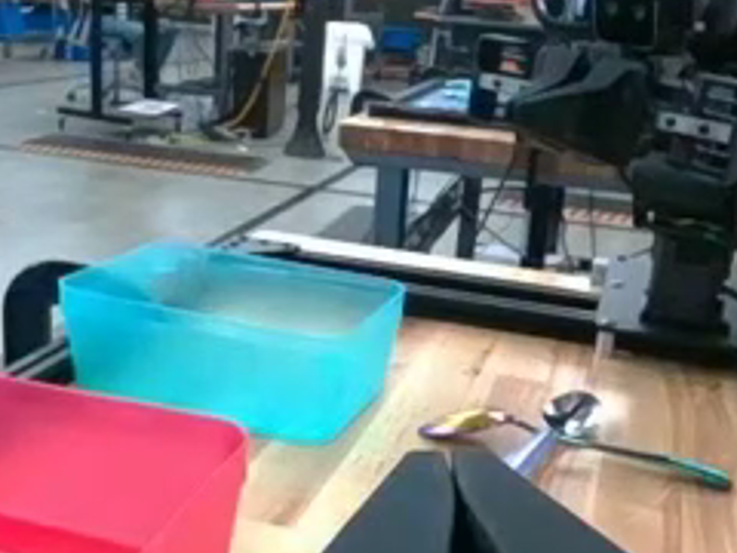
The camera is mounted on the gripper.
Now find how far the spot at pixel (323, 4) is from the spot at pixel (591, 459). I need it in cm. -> Roughly 452.8 centimeters in a straight line.
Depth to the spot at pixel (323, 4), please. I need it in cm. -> Close to 485.0 centimeters.
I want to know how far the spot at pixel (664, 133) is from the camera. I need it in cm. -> Looks like 57.4 centimeters.
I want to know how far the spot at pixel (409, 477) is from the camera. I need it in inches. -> 3.8 inches from the camera.
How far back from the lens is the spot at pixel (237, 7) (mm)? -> The depth is 4886 millimeters.
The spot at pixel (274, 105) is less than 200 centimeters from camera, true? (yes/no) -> No.
